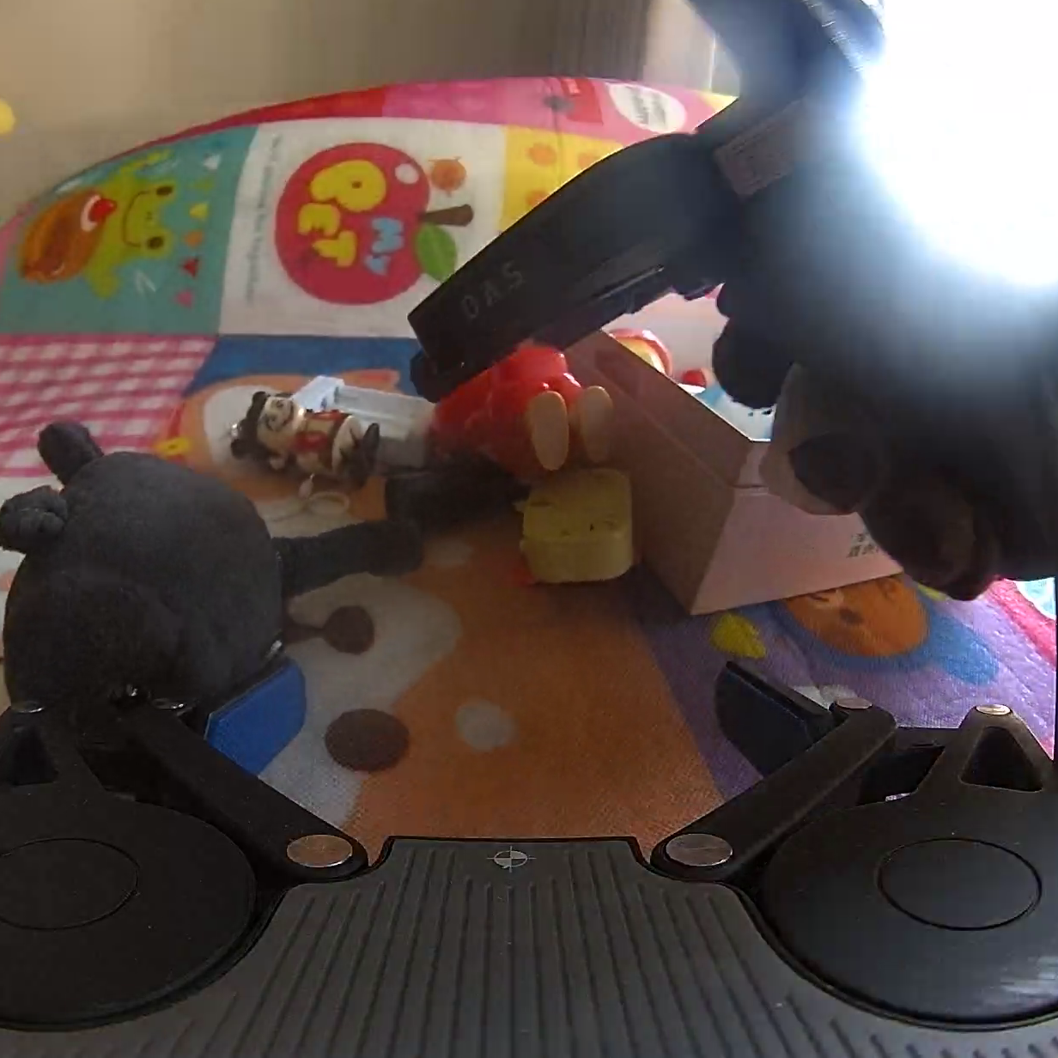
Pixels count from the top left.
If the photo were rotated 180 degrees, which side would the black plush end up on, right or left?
Right.

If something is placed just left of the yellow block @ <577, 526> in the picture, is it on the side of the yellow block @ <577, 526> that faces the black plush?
Yes.

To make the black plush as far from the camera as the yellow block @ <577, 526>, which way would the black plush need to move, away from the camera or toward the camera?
Away from the camera.

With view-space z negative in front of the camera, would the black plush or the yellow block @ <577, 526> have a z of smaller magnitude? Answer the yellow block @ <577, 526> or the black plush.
The black plush.

